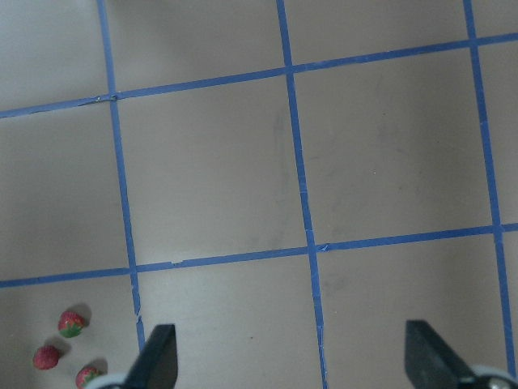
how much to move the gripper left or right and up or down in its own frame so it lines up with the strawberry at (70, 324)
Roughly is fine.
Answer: left by 27 cm, then down by 15 cm
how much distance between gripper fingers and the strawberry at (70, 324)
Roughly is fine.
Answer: 45 cm
